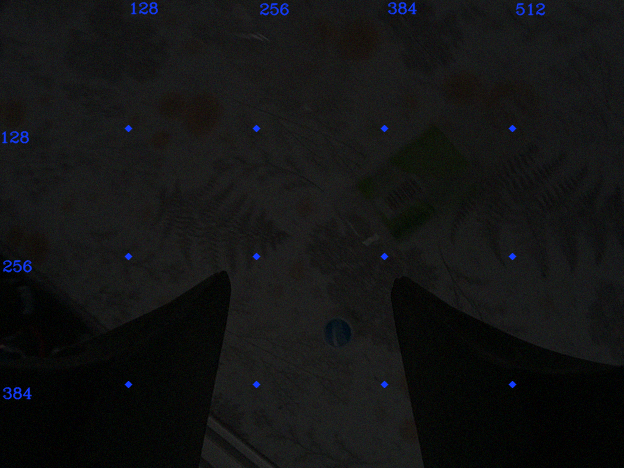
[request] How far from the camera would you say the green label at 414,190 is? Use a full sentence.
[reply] Relative to the camera, the green label at 414,190 sits at a depth of 271 mm.
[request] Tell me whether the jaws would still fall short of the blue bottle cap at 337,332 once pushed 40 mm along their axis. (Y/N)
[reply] Y
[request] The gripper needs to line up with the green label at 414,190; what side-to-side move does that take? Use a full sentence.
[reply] Measured sideways from the fingers, the position of the green label at 414,190 is 72 mm to the right.
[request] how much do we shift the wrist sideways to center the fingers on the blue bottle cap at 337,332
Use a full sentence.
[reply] The off-center distance of the blue bottle cap at 337,332 from the gripper centerline is 22 mm to the right.
